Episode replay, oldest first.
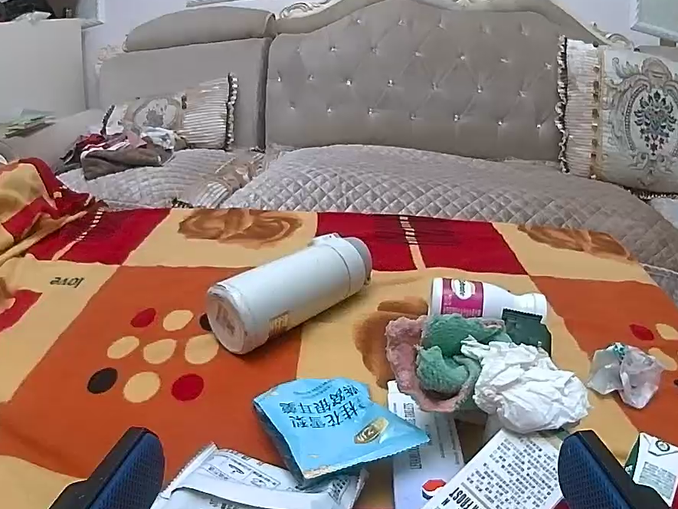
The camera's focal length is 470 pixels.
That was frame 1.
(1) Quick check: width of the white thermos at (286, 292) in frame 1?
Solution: 61 mm
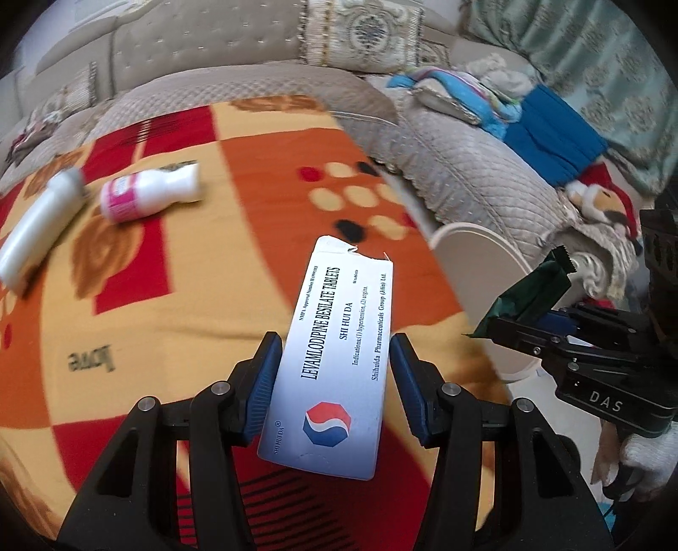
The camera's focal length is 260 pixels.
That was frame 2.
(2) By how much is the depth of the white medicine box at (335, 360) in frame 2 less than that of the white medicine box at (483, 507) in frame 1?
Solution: 114 mm
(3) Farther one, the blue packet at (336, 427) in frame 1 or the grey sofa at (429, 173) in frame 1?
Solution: the grey sofa
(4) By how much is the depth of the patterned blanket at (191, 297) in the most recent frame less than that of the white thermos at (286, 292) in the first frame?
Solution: 217 mm
